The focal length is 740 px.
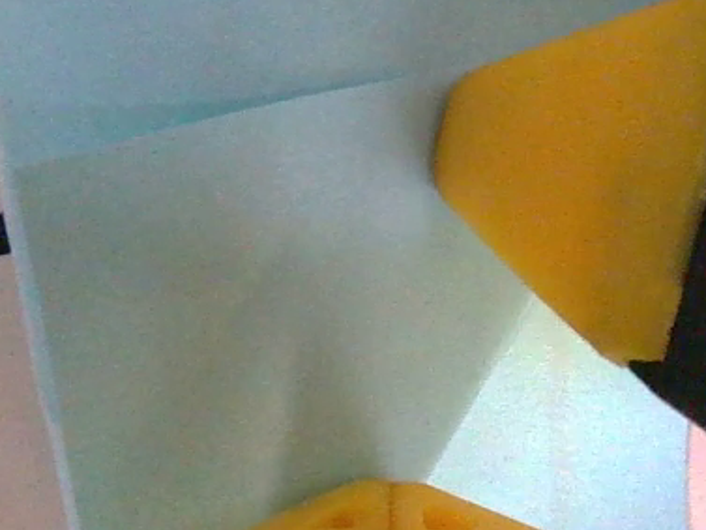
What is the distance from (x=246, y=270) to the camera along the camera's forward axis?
0.08 metres

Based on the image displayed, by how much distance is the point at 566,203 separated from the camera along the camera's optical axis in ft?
0.23

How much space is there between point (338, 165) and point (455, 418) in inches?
1.56

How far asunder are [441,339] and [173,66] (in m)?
0.05

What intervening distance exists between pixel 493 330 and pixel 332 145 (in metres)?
0.04

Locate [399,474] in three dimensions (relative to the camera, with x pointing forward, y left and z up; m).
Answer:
(0.099, -0.006, -0.028)

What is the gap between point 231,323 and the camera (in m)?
0.08

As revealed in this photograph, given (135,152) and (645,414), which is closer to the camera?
(135,152)

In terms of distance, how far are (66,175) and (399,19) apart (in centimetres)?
4.1

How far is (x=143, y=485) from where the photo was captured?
0.08 metres

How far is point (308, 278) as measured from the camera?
87 mm

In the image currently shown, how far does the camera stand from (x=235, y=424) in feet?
0.28

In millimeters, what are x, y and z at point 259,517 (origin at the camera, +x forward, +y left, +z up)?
(89, 11, -30)

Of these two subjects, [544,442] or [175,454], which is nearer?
[175,454]

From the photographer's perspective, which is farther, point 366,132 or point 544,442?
point 544,442

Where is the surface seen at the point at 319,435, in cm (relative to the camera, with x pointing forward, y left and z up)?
(9.1, 0.4, -2.1)

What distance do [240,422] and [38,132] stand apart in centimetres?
3.8

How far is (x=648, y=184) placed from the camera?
0.201 feet

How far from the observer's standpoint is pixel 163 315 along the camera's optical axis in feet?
0.26

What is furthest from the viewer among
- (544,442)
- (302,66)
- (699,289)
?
(544,442)

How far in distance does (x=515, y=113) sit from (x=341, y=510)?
47 mm

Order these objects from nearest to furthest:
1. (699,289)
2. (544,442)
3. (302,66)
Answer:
(699,289)
(302,66)
(544,442)

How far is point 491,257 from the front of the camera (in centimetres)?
10.0
